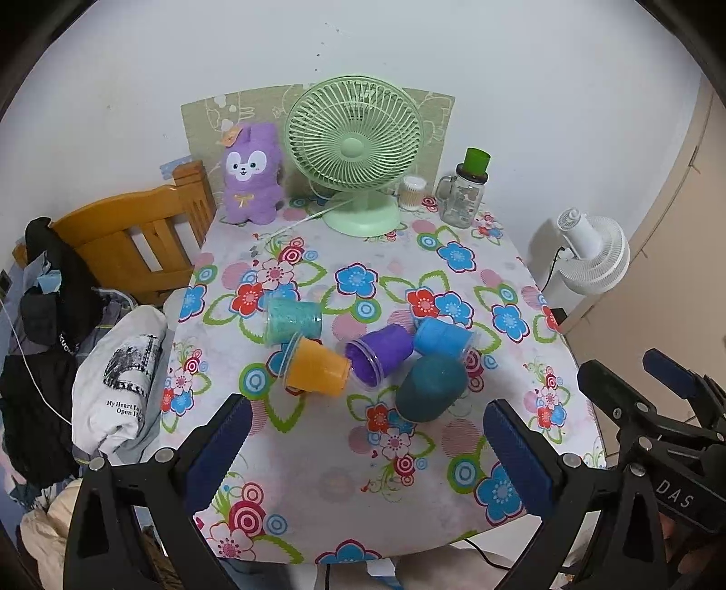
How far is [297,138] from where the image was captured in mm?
365

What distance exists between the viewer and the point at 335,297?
18.40 inches

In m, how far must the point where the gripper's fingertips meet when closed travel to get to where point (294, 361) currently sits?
0.210

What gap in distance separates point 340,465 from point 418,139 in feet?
1.581

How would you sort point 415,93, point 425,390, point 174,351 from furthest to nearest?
1. point 415,93
2. point 174,351
3. point 425,390

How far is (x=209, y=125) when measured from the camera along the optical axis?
0.432m

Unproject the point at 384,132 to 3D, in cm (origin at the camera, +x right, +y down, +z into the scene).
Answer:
(2.7, -26.6, 33.9)

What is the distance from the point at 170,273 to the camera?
0.707 meters

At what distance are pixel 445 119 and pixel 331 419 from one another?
2.148 feet

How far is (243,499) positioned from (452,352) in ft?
1.108

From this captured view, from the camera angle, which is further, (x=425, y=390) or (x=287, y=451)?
(x=287, y=451)

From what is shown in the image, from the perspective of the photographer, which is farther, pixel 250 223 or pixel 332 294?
pixel 250 223

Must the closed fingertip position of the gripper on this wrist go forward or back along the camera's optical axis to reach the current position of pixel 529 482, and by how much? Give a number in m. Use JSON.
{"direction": "back", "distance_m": 0.065}

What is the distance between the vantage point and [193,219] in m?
0.571

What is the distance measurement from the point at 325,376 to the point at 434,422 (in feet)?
0.533

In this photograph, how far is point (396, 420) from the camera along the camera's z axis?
0.357m

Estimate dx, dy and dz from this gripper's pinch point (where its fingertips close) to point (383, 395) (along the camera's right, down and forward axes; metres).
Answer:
(0.024, 0.074, 0.246)

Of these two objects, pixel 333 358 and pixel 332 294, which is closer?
pixel 333 358

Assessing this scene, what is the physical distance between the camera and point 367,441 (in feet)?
1.111

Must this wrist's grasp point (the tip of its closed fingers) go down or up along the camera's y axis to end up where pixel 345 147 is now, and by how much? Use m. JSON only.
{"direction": "up", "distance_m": 0.285}

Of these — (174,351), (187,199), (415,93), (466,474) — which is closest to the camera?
(466,474)

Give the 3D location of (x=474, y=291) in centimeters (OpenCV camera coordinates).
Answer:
(20.6, -4.7, 50.0)

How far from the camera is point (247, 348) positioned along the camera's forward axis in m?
0.400

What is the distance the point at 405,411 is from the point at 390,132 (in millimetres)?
388

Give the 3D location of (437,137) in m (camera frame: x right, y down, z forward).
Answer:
(0.171, -0.426, 0.550)

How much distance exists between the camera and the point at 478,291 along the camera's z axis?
1.645ft

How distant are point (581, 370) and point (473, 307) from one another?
373 millimetres
